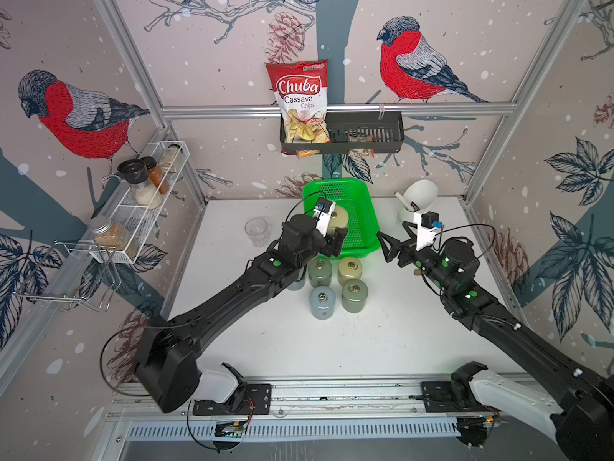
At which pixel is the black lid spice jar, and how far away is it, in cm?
(135, 171), 69.4 cm
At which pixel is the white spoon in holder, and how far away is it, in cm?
(397, 194), 104.0 cm
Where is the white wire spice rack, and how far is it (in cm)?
(132, 216), 76.1 cm
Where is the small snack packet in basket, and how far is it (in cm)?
(359, 151), 90.5 cm
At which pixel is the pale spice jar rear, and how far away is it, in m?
(171, 157), 0.861 m
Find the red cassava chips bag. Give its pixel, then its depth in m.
(302, 94), 0.834 m
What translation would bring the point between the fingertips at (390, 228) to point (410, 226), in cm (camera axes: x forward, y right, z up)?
0.1, 5.5, 0.6
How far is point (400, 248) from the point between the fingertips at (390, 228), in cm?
9.7
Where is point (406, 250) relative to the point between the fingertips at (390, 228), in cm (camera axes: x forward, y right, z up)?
-9.6, 1.5, -4.9
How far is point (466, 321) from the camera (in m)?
0.565
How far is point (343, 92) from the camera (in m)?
0.943
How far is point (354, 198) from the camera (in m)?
1.187
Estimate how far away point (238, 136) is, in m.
1.055
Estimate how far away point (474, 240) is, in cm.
108.6
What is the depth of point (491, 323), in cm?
52.2
